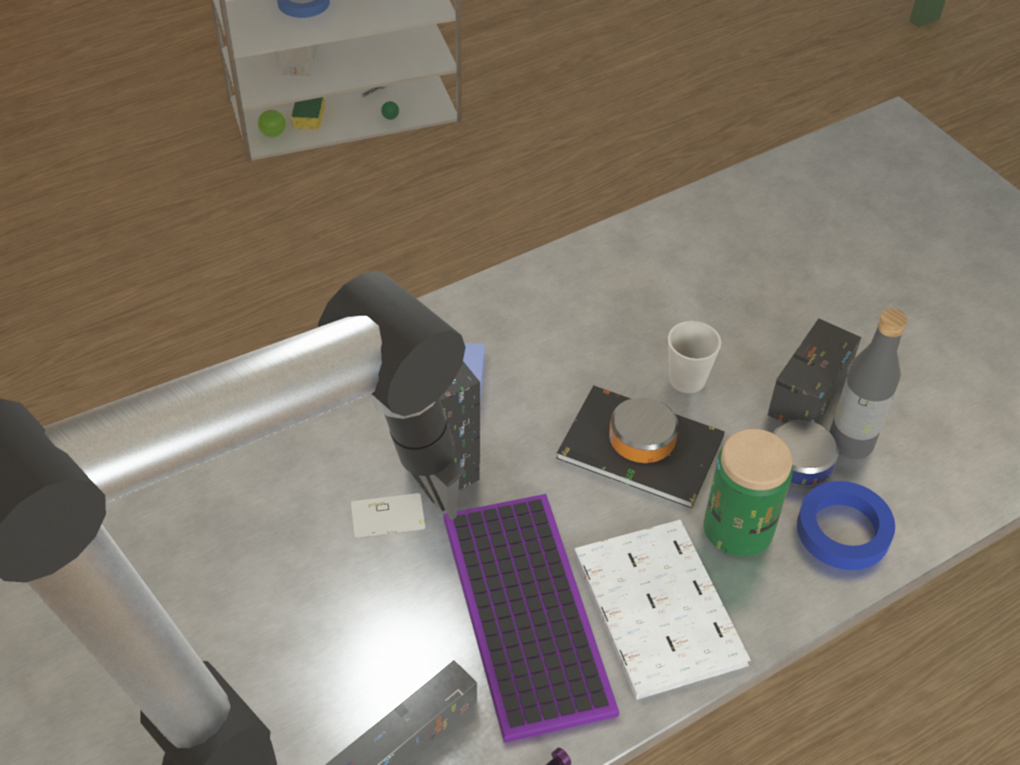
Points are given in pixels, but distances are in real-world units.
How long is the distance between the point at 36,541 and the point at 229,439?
16.7 cm

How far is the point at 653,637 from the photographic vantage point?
150.2 cm

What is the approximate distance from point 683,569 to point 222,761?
57.9 centimetres

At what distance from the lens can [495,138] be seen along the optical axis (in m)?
3.108

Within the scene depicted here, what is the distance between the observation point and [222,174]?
9.867 feet

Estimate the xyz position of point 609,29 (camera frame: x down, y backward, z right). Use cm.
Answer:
(-90.7, -340.1, 25.7)

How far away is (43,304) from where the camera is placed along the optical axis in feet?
8.969

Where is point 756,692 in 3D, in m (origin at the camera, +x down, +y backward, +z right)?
(0.513, -2.192, 0.409)

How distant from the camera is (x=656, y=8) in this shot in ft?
11.367

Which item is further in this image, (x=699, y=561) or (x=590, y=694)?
(x=699, y=561)

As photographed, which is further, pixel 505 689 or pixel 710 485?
pixel 710 485

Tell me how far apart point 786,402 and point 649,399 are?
177 mm

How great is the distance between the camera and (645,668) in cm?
147.7

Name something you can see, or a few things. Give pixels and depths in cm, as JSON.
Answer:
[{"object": "cup", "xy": [691, 354], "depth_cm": 177.0}, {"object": "book", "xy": [650, 478], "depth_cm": 165.0}]

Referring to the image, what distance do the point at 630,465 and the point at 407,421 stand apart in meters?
0.518

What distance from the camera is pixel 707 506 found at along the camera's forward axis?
158.4 centimetres

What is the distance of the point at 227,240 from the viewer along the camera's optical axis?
2867mm

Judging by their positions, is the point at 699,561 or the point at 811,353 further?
the point at 811,353
